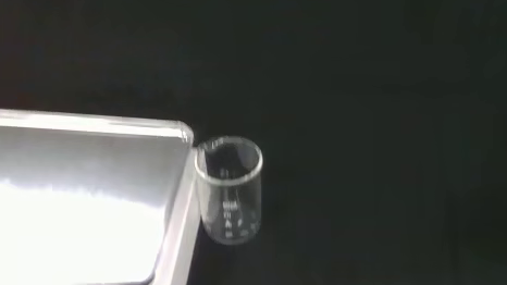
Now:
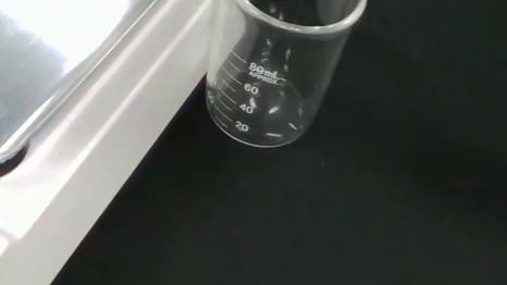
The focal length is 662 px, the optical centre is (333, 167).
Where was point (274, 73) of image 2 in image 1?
[234, 203]
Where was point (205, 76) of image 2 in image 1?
[201, 219]
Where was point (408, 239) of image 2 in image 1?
[329, 255]
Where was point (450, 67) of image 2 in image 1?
[321, 163]
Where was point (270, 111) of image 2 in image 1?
[238, 222]
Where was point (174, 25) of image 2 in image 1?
[184, 201]
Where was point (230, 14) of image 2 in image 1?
[203, 186]
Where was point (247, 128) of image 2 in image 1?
[231, 234]
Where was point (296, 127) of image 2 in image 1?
[254, 225]
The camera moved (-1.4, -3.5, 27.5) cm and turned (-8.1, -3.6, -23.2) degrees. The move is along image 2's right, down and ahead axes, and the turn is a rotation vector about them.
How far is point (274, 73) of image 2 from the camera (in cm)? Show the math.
Same point in image 1: (234, 203)
Lens distortion: small
Corrected for the turn = (234, 203) rotated by (8.1, 3.6, 23.2) degrees = (287, 78)
Disparity in x = 287 - 274 = 13 px
Pixels from centre = 287 - 333 = -46 px
Depth = (focal length * move right - pixels from centre * move ahead) / disparity = (662 * (-1.4) - (-46) * 27.5) / 13 = (-926.8 - (-1265)) / 13 = 338.2 / 13 = 26.0 cm
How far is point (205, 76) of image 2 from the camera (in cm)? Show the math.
Same point in image 1: (201, 219)
Lens distortion: small
Corrected for the turn = (201, 219) rotated by (8.1, 3.6, 23.2) degrees = (251, 80)
Disparity in x = 251 - 205 = 46 px
Pixels from centre = 251 - 333 = -82 px
Depth = (focal length * move right - pixels from centre * move ahead) / disparity = (662 * (-1.4) - (-82) * 27.5) / 46 = (-926.8 - (-2255)) / 46 = 1328.2 / 46 = 28.9 cm
